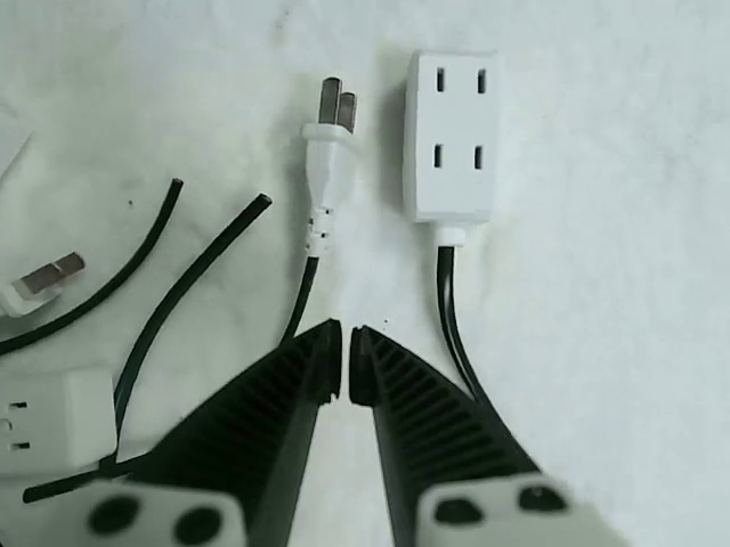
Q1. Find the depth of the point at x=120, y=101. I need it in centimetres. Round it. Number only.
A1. 18

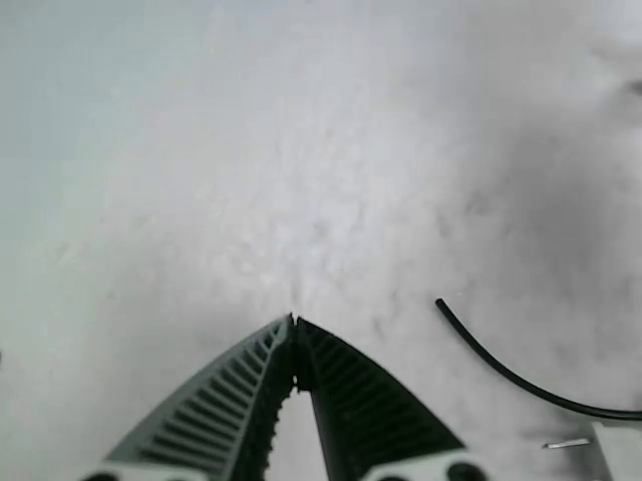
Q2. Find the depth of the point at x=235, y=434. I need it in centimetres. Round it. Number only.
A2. 8

